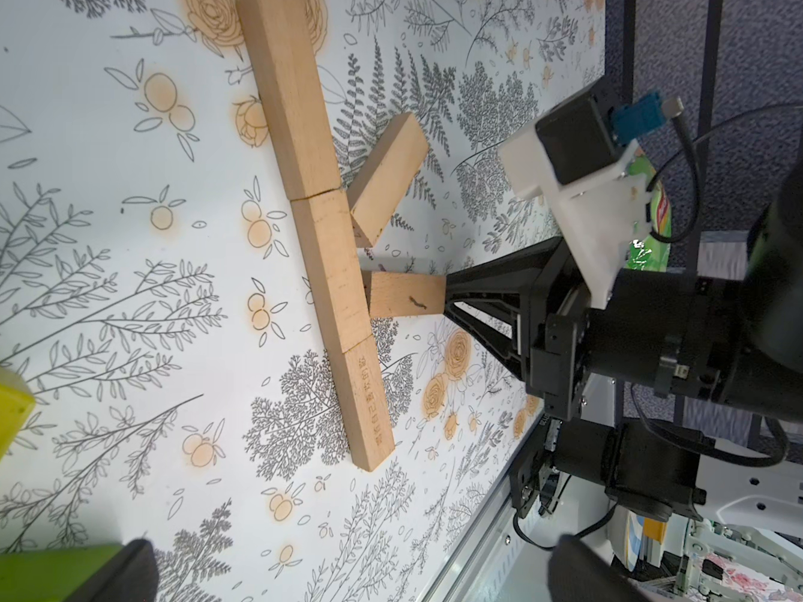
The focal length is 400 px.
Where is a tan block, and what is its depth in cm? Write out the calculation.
Pixel: (270, 10)
Edge pixels: (259, 98), (320, 84)
Span in the image = √((320 - 259)² + (98 - 84)²) = 63 px
Physical span ≈ 2.7 cm
Distance = focal length · physical span / span in the image = 400 · 2.7 / 63 = 17.1 cm
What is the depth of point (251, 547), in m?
0.200
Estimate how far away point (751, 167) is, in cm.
50.0
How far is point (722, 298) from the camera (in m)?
0.194
